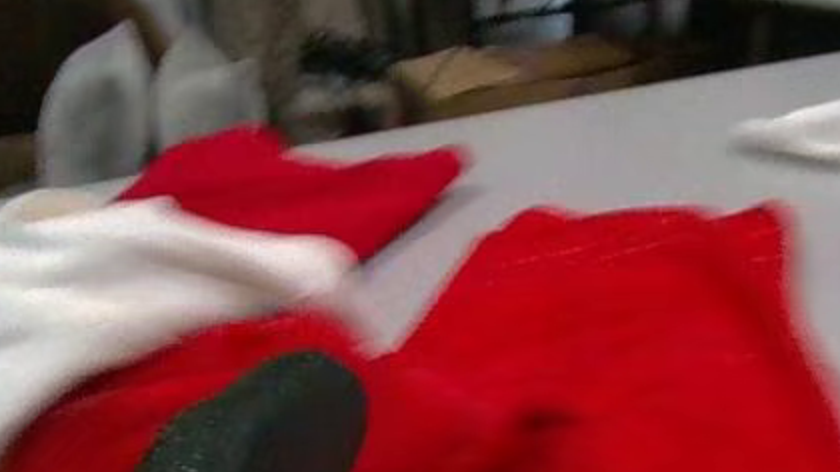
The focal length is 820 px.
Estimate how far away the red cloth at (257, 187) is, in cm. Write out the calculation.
Real size: about 14.3 cm
Edges: (143, 175), (429, 206)
Size in the image = sqrt((429 - 143)^2 + (206 - 175)^2) = 288 px
Distance = focal length * real size / size in the image = 820 * 14.3 / 288 = 40.7 cm
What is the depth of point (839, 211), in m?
0.436
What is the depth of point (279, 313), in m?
0.186
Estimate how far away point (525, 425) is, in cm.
19.0
